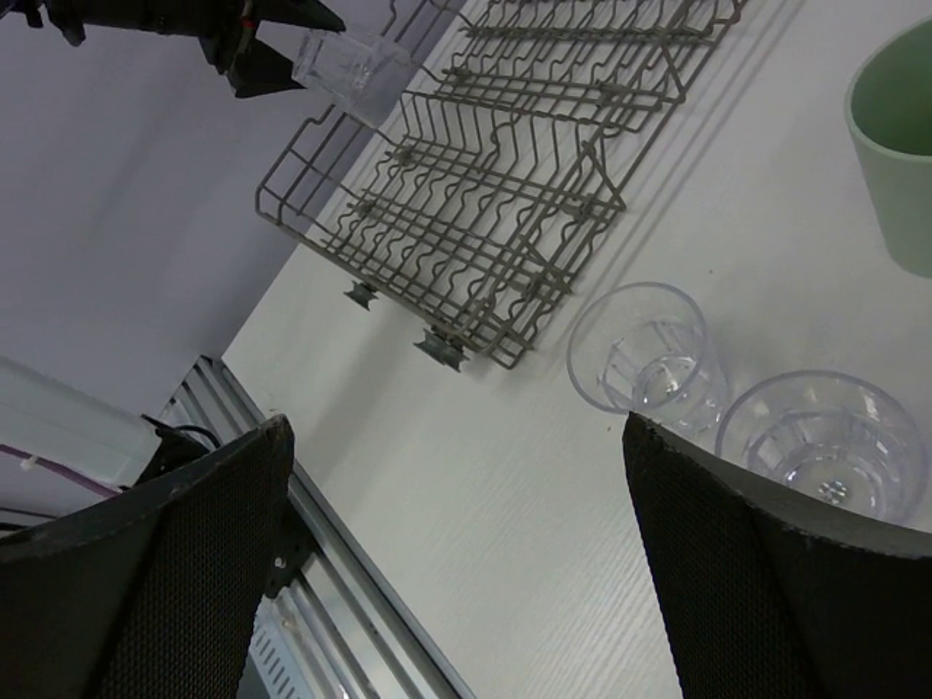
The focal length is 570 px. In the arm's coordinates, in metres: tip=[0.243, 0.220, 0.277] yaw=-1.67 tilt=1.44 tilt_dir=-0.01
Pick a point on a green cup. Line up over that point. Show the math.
Green cup: at (889, 102)
Going straight down, the gripper lands at: (707, 574)
Error right in the image ≈ 0.159 m
Error up in the image ≈ 0.196 m
Image right, in the arm's axes = (cos(yaw), sin(yaw)) = (cos(-1.67), sin(-1.67)) = (-0.099, -0.995)
Image up, in the arm's axes = (-sin(yaw), cos(yaw)) = (0.995, -0.099)
Move = error right * image right + error up * image up = 0.159 * (-0.099, -0.995) + 0.196 * (0.995, -0.099) = (0.179, -0.178) m
Target = tip + move = (0.243, 0.220) + (0.179, -0.178) = (0.422, 0.042) m
Distance to move = sqrt(0.179^2 + (-0.178)^2) = 0.252 m
Already lined up (within 0.02 m)? 0.252 >= 0.02, so no
